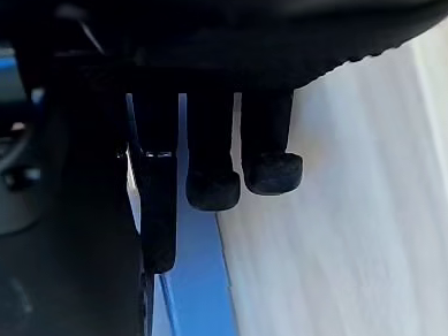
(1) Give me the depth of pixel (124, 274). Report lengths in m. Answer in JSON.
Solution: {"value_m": 0.076}
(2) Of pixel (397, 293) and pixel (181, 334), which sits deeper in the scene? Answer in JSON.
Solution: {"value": "pixel (181, 334)"}
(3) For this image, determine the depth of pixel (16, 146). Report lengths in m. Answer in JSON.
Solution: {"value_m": 0.051}
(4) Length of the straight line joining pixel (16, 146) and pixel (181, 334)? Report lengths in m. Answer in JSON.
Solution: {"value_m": 0.118}
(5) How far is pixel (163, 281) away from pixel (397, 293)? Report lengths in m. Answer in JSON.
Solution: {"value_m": 0.086}
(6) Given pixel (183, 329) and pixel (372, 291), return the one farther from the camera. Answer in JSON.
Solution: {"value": "pixel (183, 329)"}
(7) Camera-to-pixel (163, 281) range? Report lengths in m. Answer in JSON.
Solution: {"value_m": 0.142}
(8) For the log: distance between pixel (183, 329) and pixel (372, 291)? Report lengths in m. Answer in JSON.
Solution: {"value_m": 0.076}
